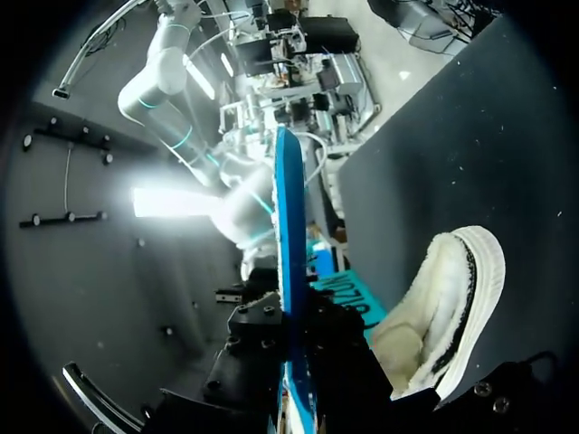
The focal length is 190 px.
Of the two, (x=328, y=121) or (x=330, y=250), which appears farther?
(x=328, y=121)

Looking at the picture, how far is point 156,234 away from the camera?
2574mm

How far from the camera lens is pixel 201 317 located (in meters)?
3.406

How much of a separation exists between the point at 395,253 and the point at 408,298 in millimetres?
167

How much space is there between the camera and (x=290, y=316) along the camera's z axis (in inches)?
3.41

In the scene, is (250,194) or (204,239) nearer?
(250,194)

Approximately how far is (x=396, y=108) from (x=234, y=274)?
19.933ft

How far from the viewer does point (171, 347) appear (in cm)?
216.8

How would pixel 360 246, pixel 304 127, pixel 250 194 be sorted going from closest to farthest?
1. pixel 250 194
2. pixel 360 246
3. pixel 304 127

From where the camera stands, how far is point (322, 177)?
4.003 ft

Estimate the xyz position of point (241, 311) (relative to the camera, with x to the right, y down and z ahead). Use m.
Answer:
(-0.028, 0.043, 0.085)

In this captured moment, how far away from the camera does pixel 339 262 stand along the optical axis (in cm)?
134.7

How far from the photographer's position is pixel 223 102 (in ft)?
17.240

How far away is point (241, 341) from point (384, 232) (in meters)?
0.337

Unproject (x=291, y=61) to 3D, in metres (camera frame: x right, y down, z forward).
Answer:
(-0.069, -1.821, 1.549)

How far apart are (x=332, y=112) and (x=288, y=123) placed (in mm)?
1753

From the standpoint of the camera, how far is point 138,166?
2.105 metres

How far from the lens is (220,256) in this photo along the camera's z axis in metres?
5.045

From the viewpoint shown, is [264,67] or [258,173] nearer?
[258,173]

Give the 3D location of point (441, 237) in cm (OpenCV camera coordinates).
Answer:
(11.6, 1.1, 12.3)

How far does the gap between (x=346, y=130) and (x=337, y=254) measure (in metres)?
1.824

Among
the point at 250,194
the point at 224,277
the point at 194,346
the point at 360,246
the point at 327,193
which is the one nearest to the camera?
the point at 250,194

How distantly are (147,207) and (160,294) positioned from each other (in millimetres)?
1723
